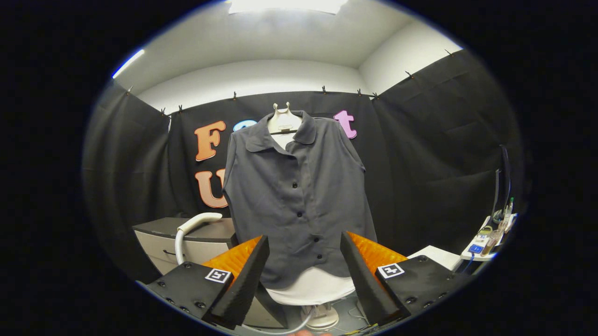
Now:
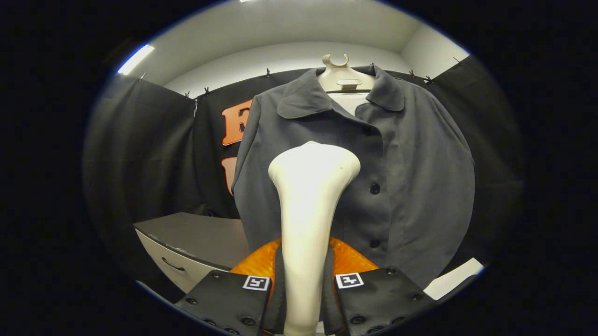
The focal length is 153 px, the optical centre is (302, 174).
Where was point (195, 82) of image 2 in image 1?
[169, 97]
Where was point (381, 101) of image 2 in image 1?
[300, 139]
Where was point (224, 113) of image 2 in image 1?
[196, 132]
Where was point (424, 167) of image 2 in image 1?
[324, 173]
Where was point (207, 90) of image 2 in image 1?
[181, 108]
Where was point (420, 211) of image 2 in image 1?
[323, 196]
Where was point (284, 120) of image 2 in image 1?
[249, 152]
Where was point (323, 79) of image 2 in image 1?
[271, 123]
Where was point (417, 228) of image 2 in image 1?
[323, 205]
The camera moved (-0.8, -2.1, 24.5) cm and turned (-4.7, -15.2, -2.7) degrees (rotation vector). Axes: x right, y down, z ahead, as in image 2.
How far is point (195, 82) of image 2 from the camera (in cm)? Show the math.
In image 1: (169, 97)
Lens distortion: too large to triangulate
Estimated depth ≈ 107.9 cm
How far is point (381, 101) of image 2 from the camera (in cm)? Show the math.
In image 1: (300, 139)
Lens distortion: too large to triangulate
Estimated depth ≈ 20.7 cm
